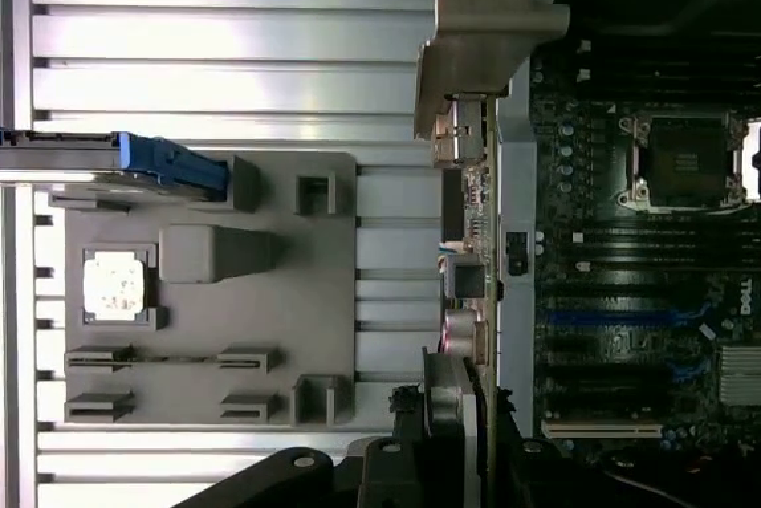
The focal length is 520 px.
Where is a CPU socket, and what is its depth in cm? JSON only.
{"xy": [684, 161], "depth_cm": 38.6}
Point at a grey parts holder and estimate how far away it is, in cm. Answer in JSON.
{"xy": [252, 288], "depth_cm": 39.6}
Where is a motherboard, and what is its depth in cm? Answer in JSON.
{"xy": [694, 214], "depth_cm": 38.7}
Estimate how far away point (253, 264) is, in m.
0.340
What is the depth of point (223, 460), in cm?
40.4
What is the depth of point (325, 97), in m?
0.400
